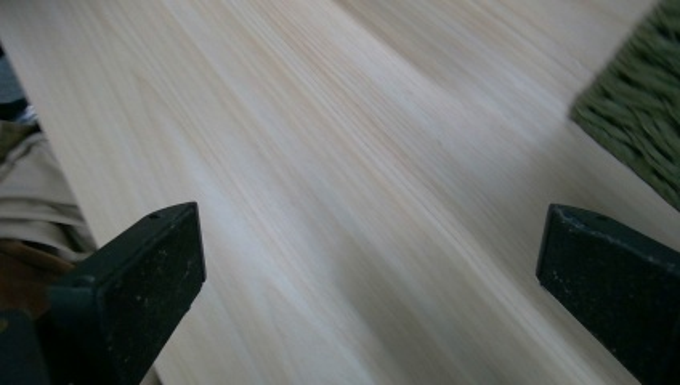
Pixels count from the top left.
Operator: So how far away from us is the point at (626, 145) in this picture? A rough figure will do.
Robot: Approximately 0.12 m.
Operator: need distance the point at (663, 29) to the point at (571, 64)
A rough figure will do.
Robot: It comes to 0.06 m.
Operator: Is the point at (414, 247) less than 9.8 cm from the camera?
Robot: no
